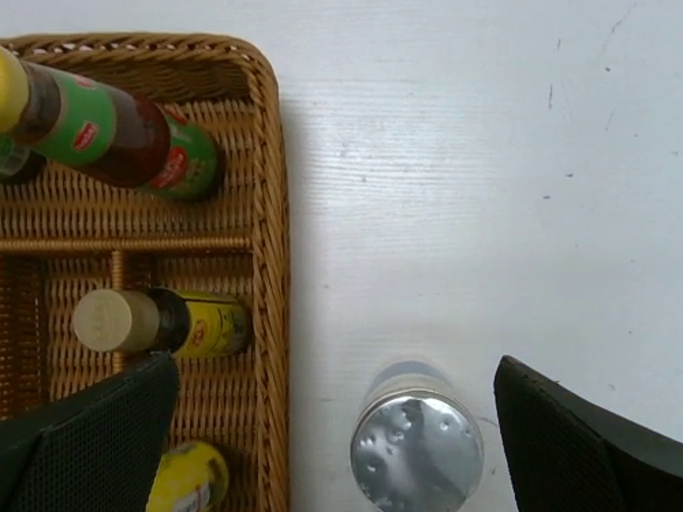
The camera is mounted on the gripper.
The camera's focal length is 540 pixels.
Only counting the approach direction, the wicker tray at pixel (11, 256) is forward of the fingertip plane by 166 mm.
